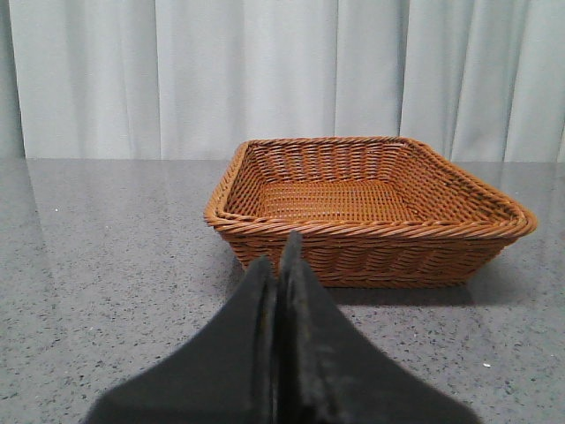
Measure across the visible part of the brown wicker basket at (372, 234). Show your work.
Real size ≈ 24.1 cm
Opposite edges: (204, 212), (531, 212)
Apparent size = 531 - 204 = 327 px
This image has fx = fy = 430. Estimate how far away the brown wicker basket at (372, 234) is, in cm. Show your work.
Depth = focal length * real size / apparent size = 430 * 24.1 / 327 = 31.7 cm
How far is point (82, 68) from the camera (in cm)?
75.9
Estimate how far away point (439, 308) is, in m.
0.32
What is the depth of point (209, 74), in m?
0.75
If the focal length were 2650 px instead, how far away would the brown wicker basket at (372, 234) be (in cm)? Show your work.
Depth = focal length * real size / apparent size = 2650 * 24.1 / 327 = 195.3 cm
